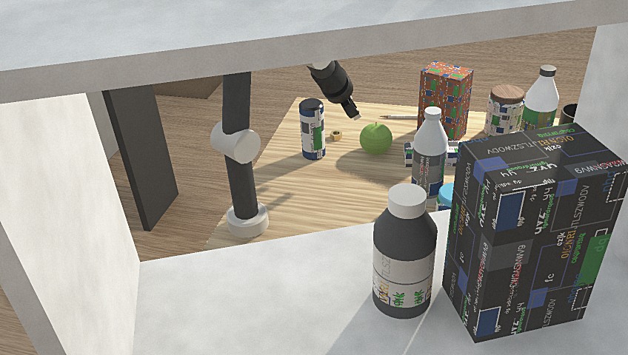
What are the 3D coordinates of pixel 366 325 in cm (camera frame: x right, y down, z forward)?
(4.5, 12.8, 48.4)

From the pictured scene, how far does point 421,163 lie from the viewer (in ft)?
3.471

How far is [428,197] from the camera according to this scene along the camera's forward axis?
3.601 feet

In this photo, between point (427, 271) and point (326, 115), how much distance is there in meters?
0.992

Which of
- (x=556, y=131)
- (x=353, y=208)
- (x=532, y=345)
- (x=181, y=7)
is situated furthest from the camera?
(x=353, y=208)

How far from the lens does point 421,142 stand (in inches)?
40.80

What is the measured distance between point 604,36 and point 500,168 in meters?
0.210

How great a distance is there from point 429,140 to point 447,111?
24.1 cm

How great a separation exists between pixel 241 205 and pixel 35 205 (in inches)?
28.41

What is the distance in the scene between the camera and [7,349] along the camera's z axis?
1967 millimetres

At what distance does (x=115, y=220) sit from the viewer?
48.8 cm

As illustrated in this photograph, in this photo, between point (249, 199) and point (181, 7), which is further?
point (249, 199)

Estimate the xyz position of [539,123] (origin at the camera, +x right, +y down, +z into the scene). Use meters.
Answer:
(0.468, -0.111, 1.155)

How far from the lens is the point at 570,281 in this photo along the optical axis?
44.2 cm

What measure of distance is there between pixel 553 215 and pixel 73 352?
1.074 feet

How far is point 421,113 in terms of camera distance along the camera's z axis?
1.287 m

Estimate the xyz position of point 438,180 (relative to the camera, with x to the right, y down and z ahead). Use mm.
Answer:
(240, 6, 1079)

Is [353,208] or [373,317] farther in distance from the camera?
[353,208]

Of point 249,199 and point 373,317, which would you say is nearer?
point 373,317

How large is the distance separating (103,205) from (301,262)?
197 mm

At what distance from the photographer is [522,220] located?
39.0cm

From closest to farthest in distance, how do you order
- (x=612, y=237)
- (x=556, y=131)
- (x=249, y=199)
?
(x=556, y=131)
(x=612, y=237)
(x=249, y=199)

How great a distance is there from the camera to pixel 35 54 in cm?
23.4
